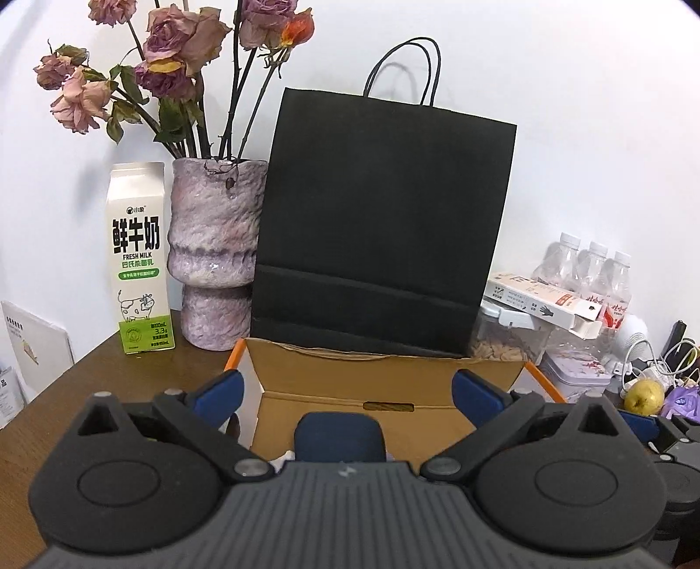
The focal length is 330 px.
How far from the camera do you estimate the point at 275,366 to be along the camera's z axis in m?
0.320

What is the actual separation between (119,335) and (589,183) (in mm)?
728

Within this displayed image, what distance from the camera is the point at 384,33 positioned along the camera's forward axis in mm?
341

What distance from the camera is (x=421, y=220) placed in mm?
322

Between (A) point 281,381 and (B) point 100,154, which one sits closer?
(A) point 281,381

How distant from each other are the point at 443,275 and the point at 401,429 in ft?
0.549

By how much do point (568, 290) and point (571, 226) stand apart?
3.86 inches

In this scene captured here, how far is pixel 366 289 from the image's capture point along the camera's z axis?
0.350 metres

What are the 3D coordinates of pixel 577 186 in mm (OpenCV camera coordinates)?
(343, -158, 383)

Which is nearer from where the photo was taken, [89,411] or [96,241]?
[89,411]

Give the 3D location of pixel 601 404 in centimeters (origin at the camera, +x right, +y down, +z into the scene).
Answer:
(7.6, 3.4, 7.2)

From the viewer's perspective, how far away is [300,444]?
0.246 meters

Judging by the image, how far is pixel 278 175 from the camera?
32.1cm

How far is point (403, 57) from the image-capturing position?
13.87 inches

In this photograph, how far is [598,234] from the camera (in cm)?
40.1

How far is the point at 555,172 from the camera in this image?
15.03 inches

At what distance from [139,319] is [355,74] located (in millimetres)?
419

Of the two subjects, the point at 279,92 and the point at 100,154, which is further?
the point at 100,154

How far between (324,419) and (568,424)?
23.5 cm

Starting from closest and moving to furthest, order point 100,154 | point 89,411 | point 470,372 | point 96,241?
1. point 89,411
2. point 470,372
3. point 100,154
4. point 96,241

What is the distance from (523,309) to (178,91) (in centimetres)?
42.8

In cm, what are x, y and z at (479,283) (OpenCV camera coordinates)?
(14.0, -0.9, 33.0)

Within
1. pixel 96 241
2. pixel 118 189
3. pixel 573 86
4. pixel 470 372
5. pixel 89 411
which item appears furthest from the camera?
pixel 96 241
